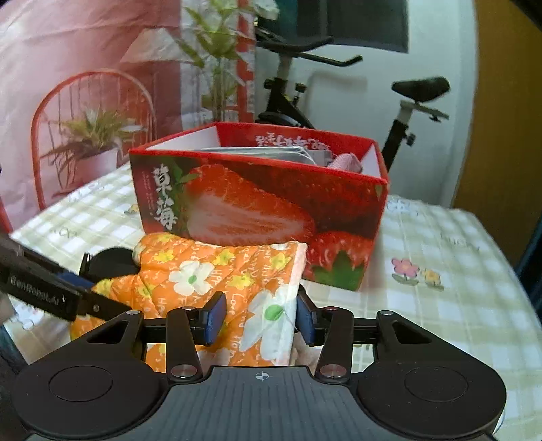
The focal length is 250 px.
- How much further from the camera does the spot at pixel column 343, row 161 appear to be than the spot at pixel column 184, row 282?
- 152 millimeters more distance.
- Along the viewing direction, how far away is the spot at pixel column 170, row 298?
- Maybe 180 millimeters.
- depth of the spot at pixel column 73, row 275
- I'd say 192 millimeters.
- Which one is closer up, the spot at pixel column 385, row 115 or the spot at pixel column 99, row 244?
- The nearer one is the spot at pixel column 99, row 244.
- distance from the spot at pixel column 86, row 262 to the spot at pixel column 385, row 115?
- Close to 1321 millimeters.
- How far from the camera would you say the spot at pixel column 86, row 262 is?
- Looks like 218 millimeters.
